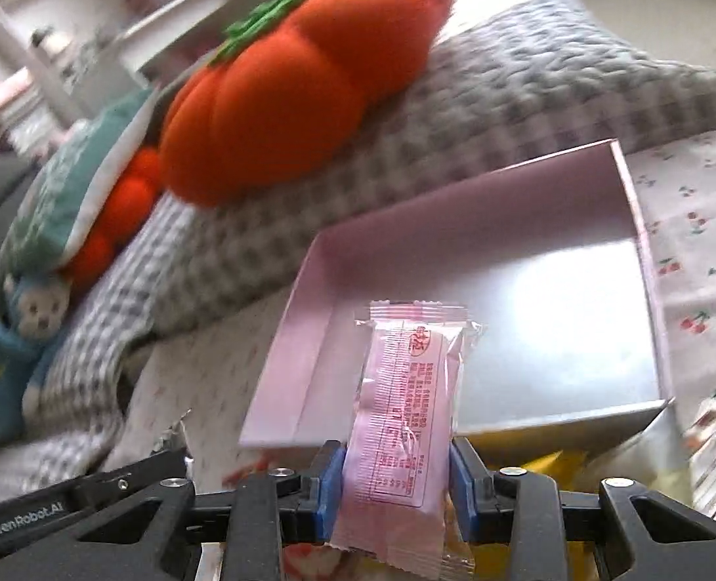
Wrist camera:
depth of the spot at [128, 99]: 789 mm.
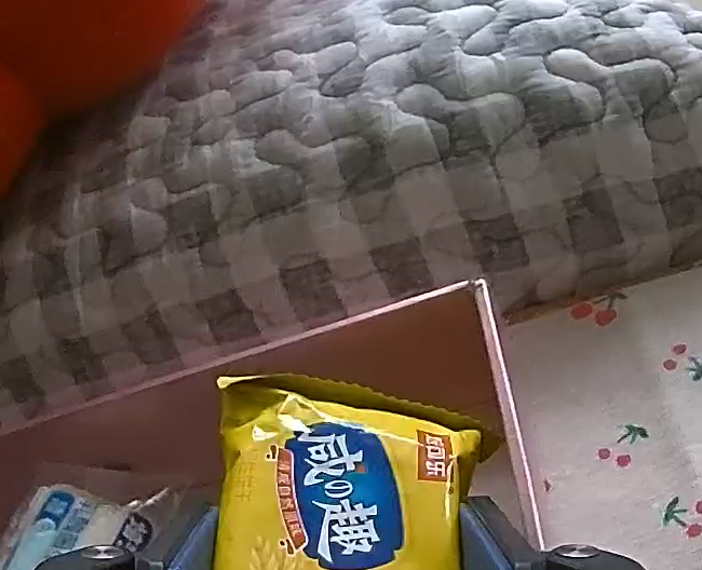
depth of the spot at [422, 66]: 262 mm.
